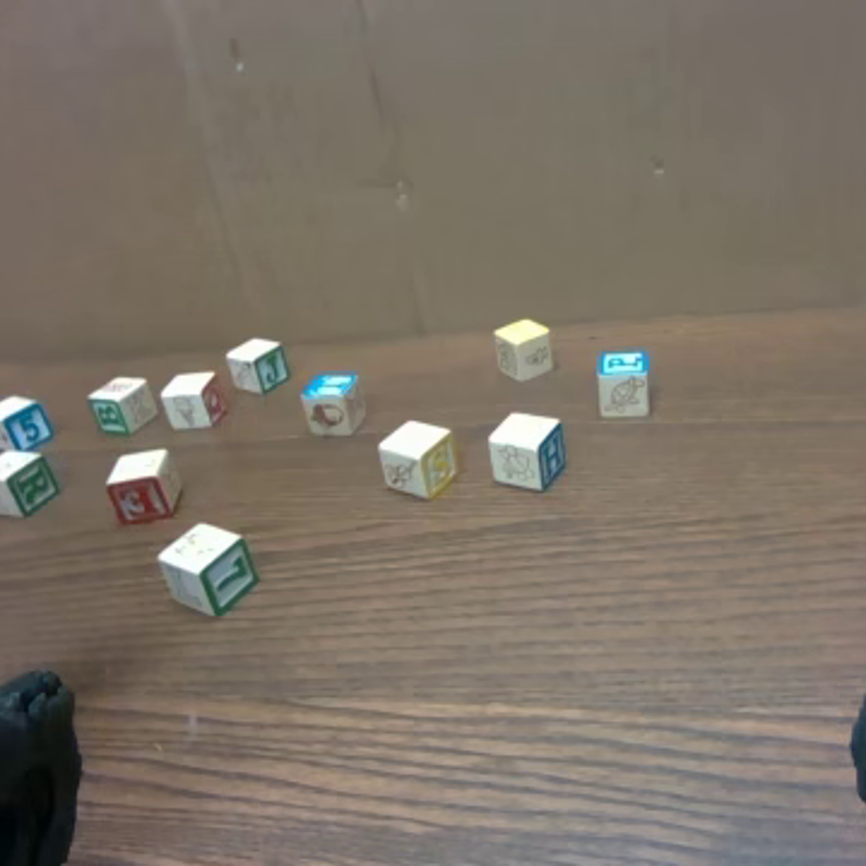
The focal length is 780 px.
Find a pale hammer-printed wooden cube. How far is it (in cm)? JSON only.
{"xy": [205, 564], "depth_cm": 36.4}
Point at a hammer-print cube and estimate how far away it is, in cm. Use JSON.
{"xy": [18, 424], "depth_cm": 54.9}
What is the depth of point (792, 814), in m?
0.253
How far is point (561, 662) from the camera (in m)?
0.322
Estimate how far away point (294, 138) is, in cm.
58.3
